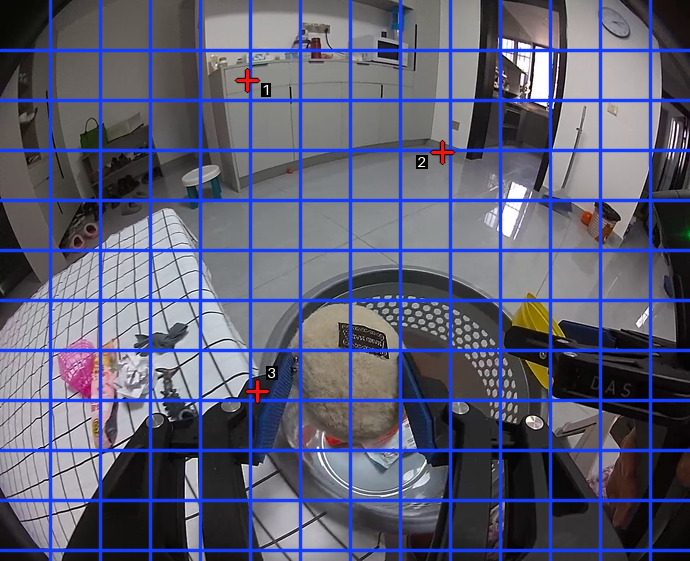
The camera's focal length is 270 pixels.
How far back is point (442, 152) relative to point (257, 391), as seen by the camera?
about 218.8 centimeters
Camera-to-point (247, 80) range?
about 109.7 centimeters
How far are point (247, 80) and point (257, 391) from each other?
about 168.3 centimeters
